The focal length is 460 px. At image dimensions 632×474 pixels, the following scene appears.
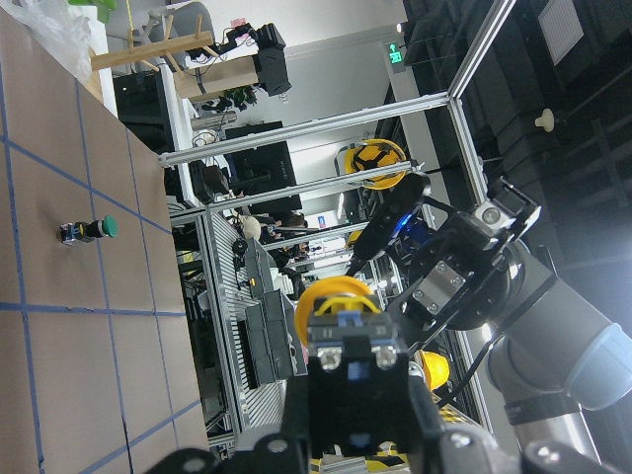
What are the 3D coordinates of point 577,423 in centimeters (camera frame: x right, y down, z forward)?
(25.2, 18.0, 44.5)

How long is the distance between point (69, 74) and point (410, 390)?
3.230 feet

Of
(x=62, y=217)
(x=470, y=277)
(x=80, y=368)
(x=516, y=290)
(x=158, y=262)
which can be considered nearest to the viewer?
(x=470, y=277)

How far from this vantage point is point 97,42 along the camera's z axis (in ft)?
3.846

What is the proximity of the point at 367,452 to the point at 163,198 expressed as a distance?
4.245 feet

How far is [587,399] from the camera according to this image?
1.311ft

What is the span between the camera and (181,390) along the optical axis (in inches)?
44.57

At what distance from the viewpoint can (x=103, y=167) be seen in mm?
958

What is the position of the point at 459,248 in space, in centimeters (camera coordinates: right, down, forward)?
(12.4, 0.8, 40.3)

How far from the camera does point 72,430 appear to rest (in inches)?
25.76

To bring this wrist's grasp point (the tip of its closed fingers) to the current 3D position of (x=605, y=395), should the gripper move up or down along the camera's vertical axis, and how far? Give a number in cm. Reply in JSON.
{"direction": "down", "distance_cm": 7.8}

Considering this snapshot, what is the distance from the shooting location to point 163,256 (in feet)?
3.997

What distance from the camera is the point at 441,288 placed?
28.2 centimetres

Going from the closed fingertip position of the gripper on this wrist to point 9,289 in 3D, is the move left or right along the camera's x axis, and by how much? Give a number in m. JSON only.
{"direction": "left", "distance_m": 0.409}

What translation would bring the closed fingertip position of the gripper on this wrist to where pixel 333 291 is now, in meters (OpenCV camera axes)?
(-0.007, -0.036, 0.023)

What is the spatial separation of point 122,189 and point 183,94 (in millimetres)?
1327

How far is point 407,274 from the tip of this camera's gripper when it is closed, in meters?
0.205

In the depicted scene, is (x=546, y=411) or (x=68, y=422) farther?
(x=68, y=422)

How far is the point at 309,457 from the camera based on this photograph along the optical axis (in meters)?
0.124

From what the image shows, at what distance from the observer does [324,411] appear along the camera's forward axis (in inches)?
5.25

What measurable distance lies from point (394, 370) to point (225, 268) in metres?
1.947

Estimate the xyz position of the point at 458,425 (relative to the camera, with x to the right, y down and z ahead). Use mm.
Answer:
(37, 49, 120)

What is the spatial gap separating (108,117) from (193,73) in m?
1.258

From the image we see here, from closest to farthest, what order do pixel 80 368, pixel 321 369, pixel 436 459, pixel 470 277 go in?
pixel 436 459 < pixel 321 369 < pixel 470 277 < pixel 80 368

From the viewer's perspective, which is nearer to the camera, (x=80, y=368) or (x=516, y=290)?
(x=516, y=290)

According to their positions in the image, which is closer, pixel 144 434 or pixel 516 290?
pixel 516 290

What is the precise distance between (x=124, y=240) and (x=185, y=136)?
127.2 cm
